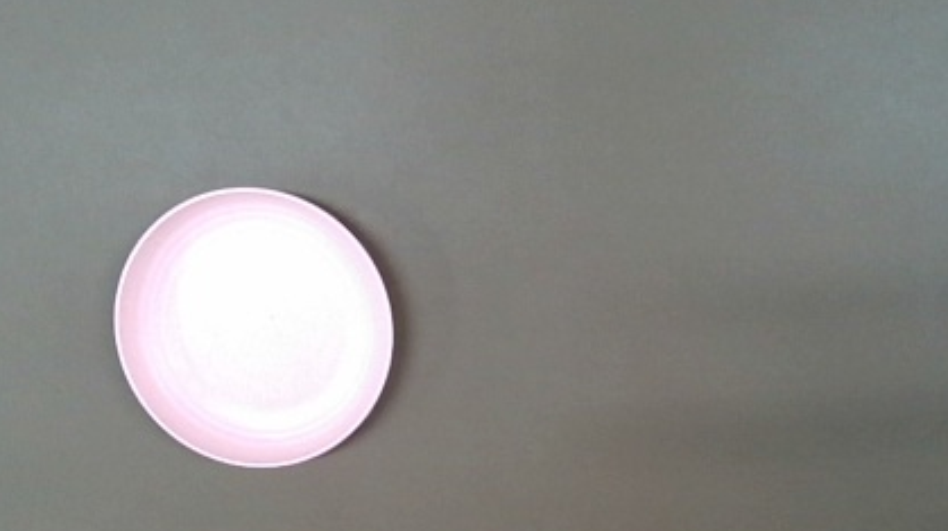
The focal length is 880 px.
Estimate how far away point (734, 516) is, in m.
0.65
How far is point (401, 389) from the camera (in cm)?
64.1
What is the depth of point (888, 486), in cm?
64.1
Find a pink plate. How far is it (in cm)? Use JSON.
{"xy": [254, 321], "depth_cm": 62.9}
